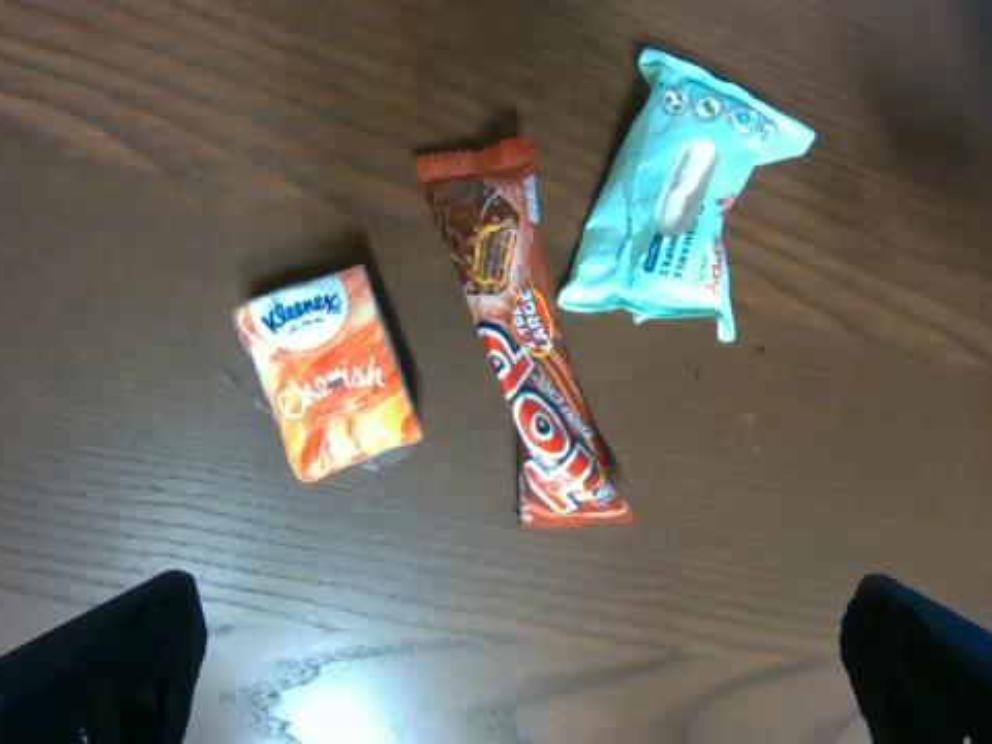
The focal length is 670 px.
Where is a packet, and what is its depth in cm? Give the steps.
Location: (707, 133)
Endpoints: (651, 318), (731, 83)
Size in the image = sqrt((731 - 651)^2 + (318 - 83)^2) = 248 px
Actual size ≈ 10.9 cm
Distance from the camera = focal length * actual size / size in the image = 670 * 10.9 / 248 = 29.4 cm
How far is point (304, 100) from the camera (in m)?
0.278
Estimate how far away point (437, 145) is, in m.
0.294
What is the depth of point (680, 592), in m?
0.343
